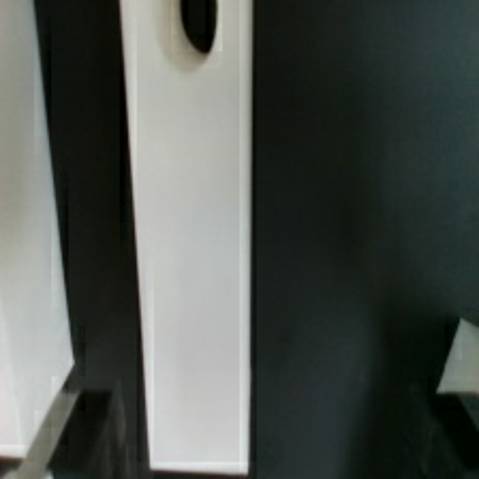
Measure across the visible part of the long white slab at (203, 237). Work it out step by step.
True size ≈ 3.1 cm
Endpoints: (135, 237), (249, 237)
Apparent size = 249 − 135 = 114 px
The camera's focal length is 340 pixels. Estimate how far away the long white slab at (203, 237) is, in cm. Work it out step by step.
Depth = focal length × true size / apparent size = 340 × 3.1 / 114 = 9.2 cm
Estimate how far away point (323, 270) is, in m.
0.123
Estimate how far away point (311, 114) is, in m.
0.112
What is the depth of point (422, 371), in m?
0.129
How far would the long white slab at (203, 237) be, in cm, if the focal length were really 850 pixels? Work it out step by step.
Depth = focal length × true size / apparent size = 850 × 3.1 / 114 = 23.1 cm
